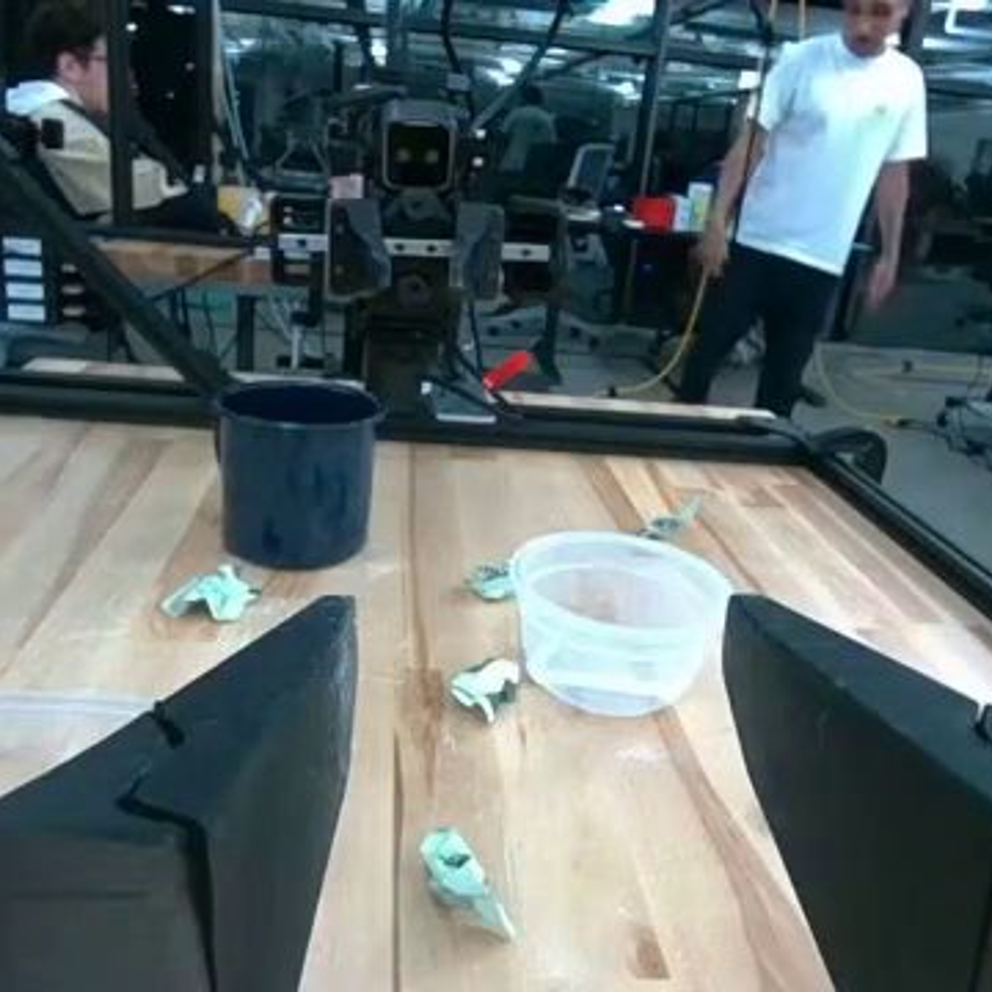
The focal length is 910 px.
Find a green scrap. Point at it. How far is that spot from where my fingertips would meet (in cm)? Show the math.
Where the fingertips would meet: pixel (564, 645), depth ≈ 10.9 cm
Green scrap: pixel (456, 869), depth ≈ 32.0 cm
Forward = object depth - fingertip depth = 32.0 - 10.9 = 21.1 cm
Right of the fingertips ≈ -1.8 cm
Down from the fingertips ≈ 11.6 cm
Total distance = √(forward² + right² + down²) = √(21.1² + (-1.8)² + 11.6²) = 24.1 cm
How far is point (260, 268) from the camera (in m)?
1.634
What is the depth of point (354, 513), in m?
0.525
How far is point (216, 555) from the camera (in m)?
0.526
